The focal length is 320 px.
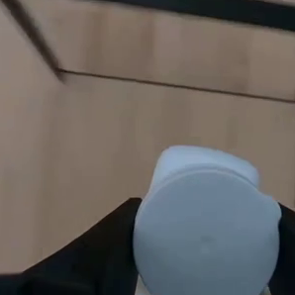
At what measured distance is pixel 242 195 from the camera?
0.083 meters

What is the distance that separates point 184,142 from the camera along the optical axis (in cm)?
25.1

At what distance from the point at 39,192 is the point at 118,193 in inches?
3.22

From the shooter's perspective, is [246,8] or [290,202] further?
[290,202]

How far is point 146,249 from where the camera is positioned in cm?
8.5

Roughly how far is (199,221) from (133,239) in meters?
0.018

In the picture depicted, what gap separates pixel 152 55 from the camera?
0.974 ft

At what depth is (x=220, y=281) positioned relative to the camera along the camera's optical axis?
8.3cm

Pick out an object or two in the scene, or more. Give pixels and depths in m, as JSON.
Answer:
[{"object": "white-capped medicine bottle", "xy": [207, 238], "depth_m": 0.084}]

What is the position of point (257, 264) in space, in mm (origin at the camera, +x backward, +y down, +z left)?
(-83, 31, -30)

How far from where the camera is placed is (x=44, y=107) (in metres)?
0.288

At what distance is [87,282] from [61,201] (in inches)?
7.78

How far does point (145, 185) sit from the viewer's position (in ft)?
0.813

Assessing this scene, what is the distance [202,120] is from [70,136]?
102 mm

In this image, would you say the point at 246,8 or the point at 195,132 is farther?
the point at 195,132

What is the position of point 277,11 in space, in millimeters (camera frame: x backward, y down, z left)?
(-118, -51, -49)

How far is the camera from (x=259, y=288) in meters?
0.083

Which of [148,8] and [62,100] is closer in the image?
[148,8]
